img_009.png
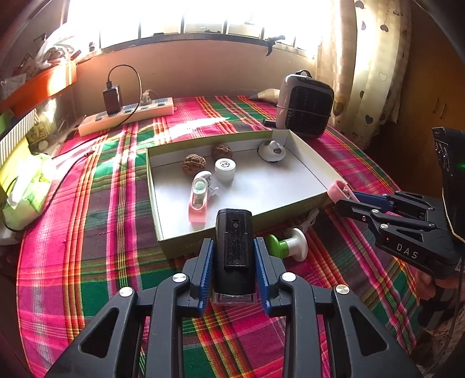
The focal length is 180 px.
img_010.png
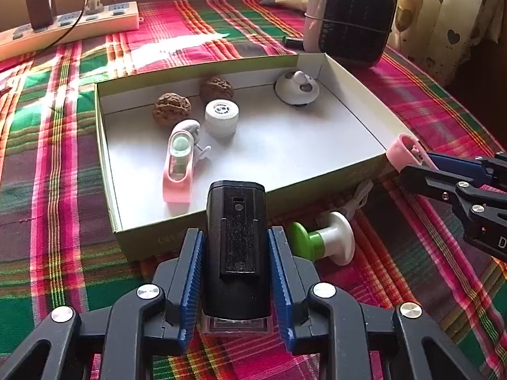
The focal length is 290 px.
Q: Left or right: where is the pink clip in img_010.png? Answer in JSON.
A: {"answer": "right"}
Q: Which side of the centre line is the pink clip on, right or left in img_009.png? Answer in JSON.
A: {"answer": "right"}
